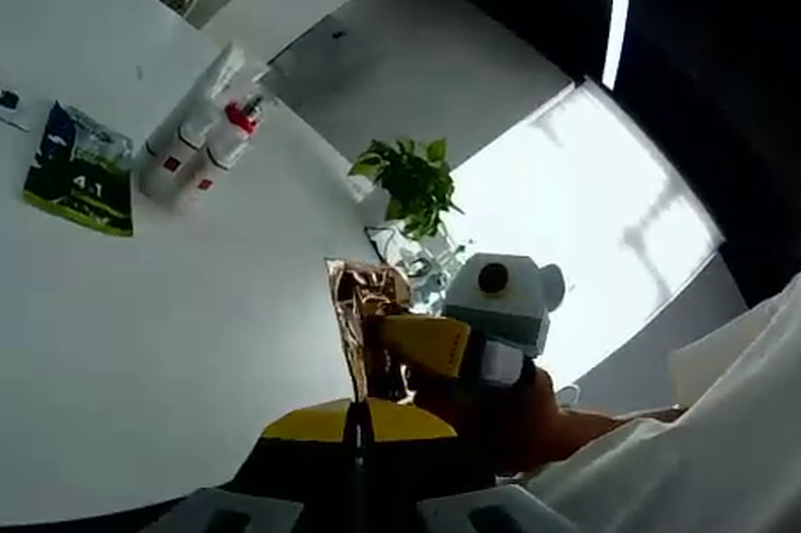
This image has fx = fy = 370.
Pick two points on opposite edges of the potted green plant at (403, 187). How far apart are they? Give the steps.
True span ~ 34.2 cm
Opposite edges: (395, 143), (414, 239)
Span in pixels = sqrt((414 - 395)**2 + (239 - 143)**2) = 98 px
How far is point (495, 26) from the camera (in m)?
2.692
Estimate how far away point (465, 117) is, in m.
2.644
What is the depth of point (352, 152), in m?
2.919
